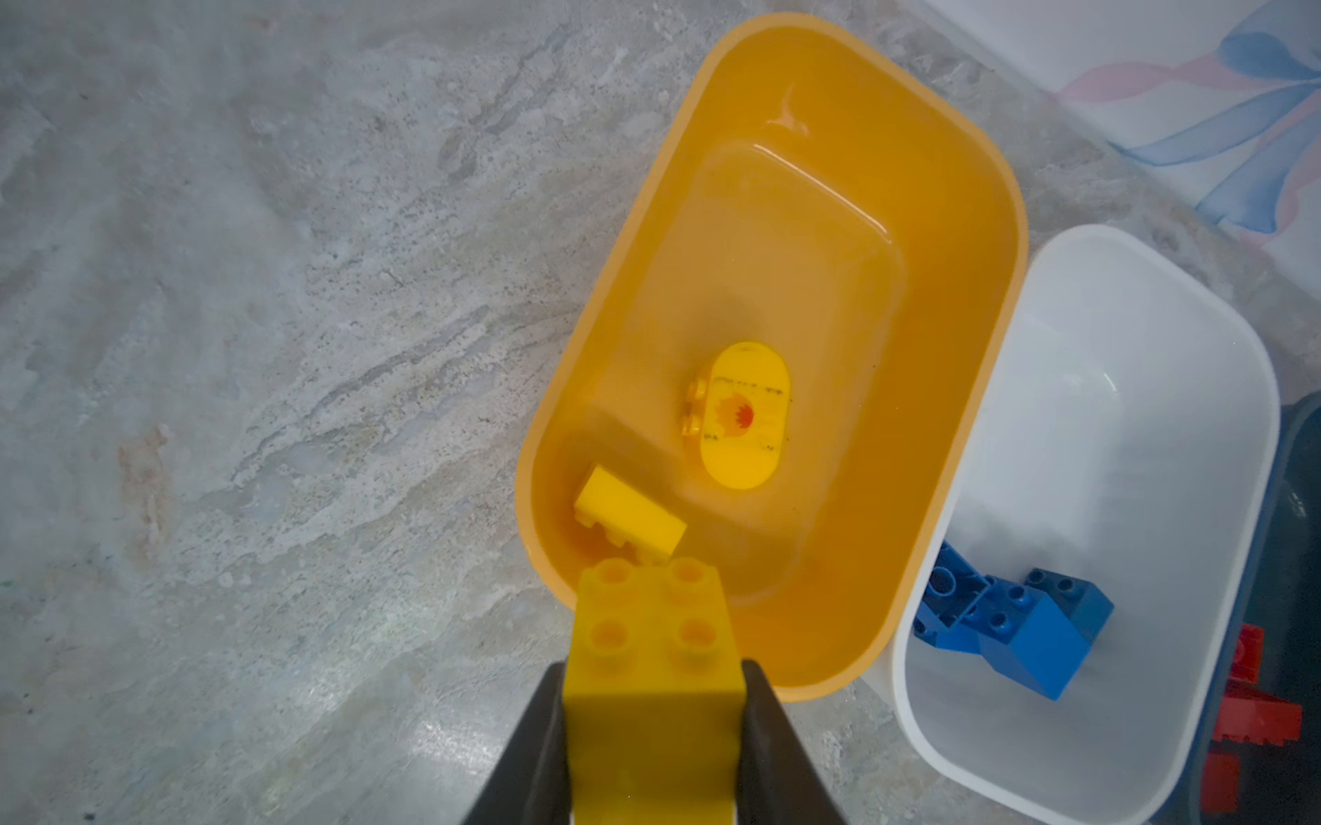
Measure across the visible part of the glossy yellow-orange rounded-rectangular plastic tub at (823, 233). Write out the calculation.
True size ≈ 16.4 cm
Opposite edges: (602, 272), (968, 432)
Size in the image = sqrt((968 - 602)^2 + (432 - 272)^2) = 399 px
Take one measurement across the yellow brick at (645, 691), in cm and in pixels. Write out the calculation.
True size ≈ 3.1 cm
Opposite edges: (563, 691), (745, 691)
Size in the image = 745 - 563 = 182 px
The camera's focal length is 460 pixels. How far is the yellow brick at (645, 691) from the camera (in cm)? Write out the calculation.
Distance = focal length * true size / size in the image = 460 * 3.1 / 182 = 7.8 cm
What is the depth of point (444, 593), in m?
0.219
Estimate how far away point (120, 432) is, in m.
0.198
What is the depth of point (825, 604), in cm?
21.5
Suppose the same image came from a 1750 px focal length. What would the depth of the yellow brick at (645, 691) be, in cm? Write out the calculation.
Distance = focal length * true size / size in the image = 1750 * 3.1 / 182 = 29.8 cm
